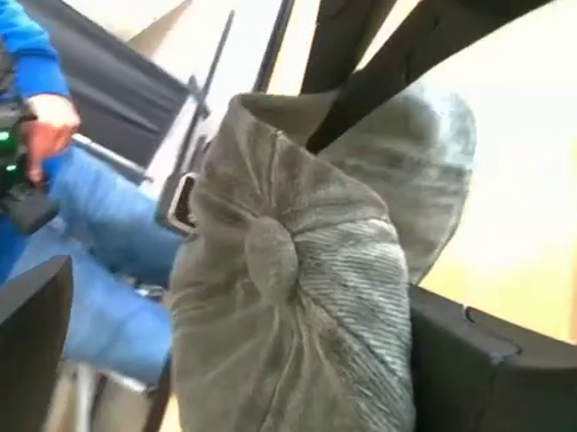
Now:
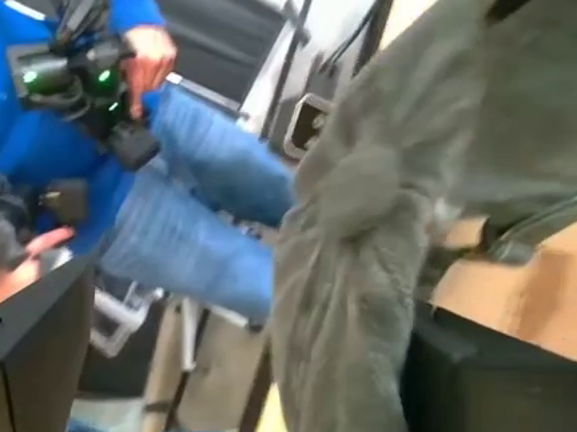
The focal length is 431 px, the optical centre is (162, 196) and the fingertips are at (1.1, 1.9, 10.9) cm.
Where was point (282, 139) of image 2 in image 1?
[167, 211]
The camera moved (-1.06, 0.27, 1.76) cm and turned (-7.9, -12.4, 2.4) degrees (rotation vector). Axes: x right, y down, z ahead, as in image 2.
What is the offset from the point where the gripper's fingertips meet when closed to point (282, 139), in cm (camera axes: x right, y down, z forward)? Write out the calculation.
Match in image 1: (167, 211)
Lens distortion: small
Without the rotation = (167, 211) rotated by (7.9, 12.4, -2.4) degrees = (262, 149)
Disparity in x = 262 - 282 = -20 px
Pixels from centre = 262 - 162 = 100 px
Depth = (focal length · move right - pixels from centre · move ahead) / disparity = (431 · (-1.06) - 100 · 1.76) / (-20) = (-456.86 - 176) / (-20) = -632.86 / (-20) = 31.6 cm
Right of the camera = (x - centre x) · depth / focal length = (282 - 162) · 31.6 / 431 = 8.8 cm
Down from the camera = (y - centre y) · depth / focal length = (139 - 196) · 31.6 / 431 = -4.2 cm
Offset = (right, down, depth) - fingertips = (8.8, -4.2, 31.6) - (1.1, 1.9, 10.9) = (7.7, -6.1, 20.7) cm
Between the fingers? no
